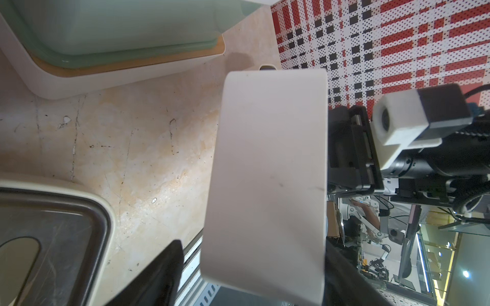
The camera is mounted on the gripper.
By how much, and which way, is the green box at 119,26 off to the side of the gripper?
8.5cm left
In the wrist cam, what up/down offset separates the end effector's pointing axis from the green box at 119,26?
10.6cm up
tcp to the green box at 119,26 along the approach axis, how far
approximately 7.4cm
